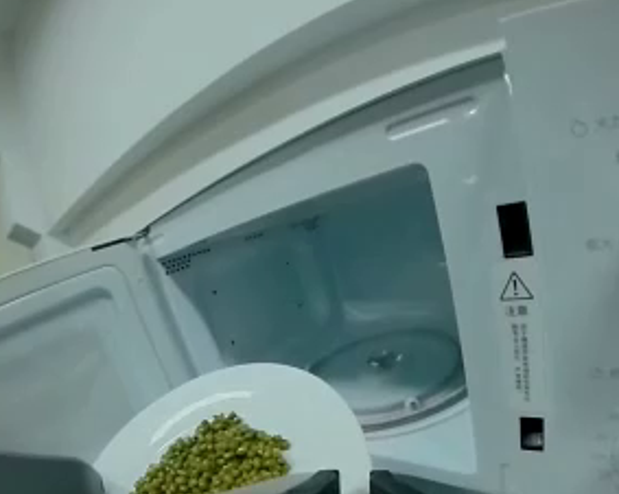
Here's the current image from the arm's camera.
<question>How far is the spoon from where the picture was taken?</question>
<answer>spoon not found</answer>
<question>Quick one: depth of the warning-triangle label?</question>
<answer>approximately 4.8 inches</answer>
